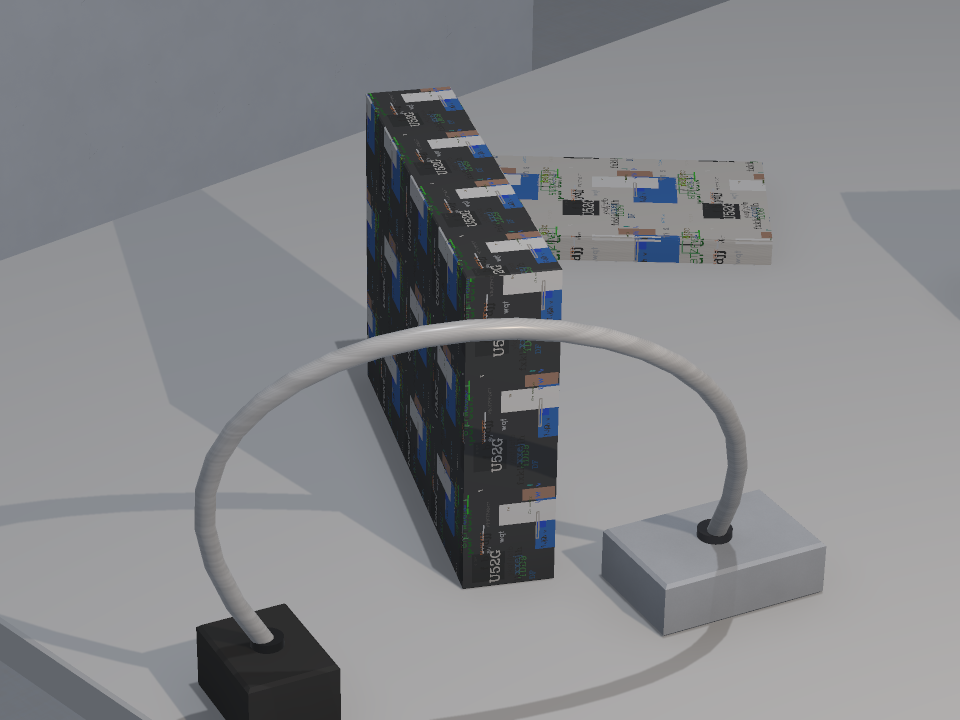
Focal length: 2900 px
In this image, which is closer: the box located at 466,392 or pixel 356,291?
Answer:
box located at 466,392
Can you see whether pixel 531,389 or the book located at 645,208 is farther from the camera?
Answer:
book located at 645,208
What distance separates pixel 733,317 from the camera, in m? Leave out the unit.
Answer:
1.94
